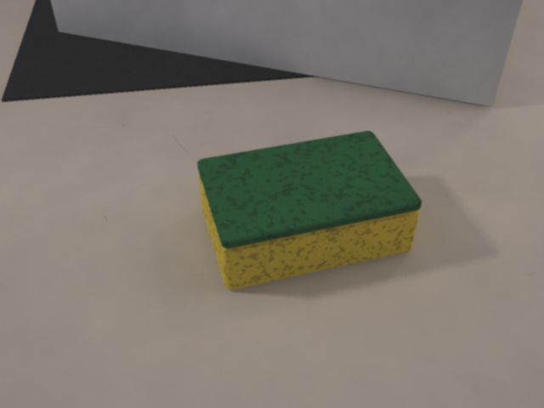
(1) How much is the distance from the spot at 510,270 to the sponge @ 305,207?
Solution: 12.6cm
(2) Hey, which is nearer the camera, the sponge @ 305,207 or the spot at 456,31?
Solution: the sponge @ 305,207
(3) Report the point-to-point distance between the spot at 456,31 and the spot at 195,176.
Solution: 22.1cm
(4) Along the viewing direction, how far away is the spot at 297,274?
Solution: 34.0cm
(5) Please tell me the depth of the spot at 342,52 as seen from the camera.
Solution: 48.5cm
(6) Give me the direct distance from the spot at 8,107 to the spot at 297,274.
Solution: 28.7cm
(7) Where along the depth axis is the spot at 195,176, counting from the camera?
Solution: 41.1cm
